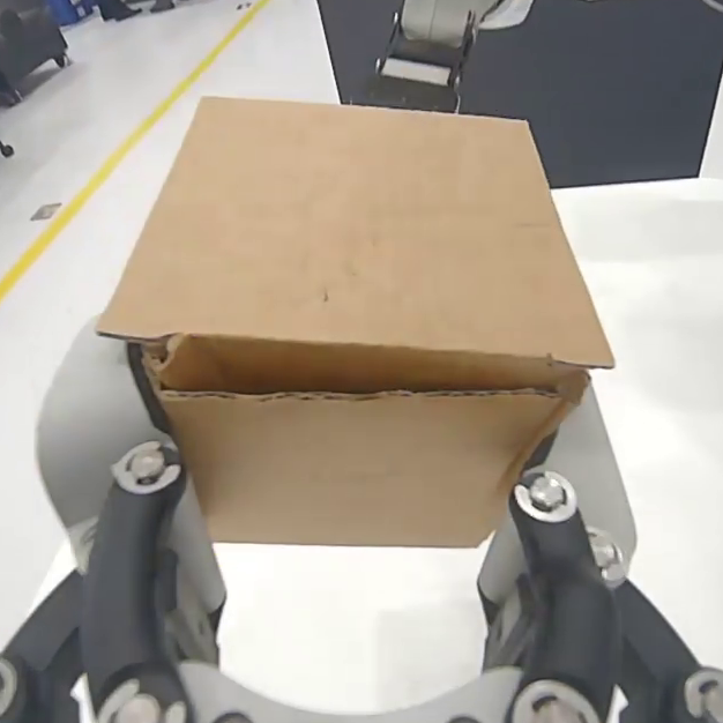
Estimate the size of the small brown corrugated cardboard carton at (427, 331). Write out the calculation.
True span ≈ 8.1 cm
Edges: (104, 313), (605, 341)
Apparent span = sqrt((605 - 104)^2 + (341 - 313)^2) = 502 px
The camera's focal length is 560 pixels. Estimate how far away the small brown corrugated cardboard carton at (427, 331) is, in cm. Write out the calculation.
Depth = focal length * true span / apparent span = 560 * 8.1 / 502 = 9.0 cm
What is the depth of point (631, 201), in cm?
58.1
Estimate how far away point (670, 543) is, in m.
0.345
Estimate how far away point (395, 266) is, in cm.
9.8
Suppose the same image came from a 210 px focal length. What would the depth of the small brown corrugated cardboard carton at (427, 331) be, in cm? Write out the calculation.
Depth = focal length * true span / apparent span = 210 * 8.1 / 502 = 3.4 cm
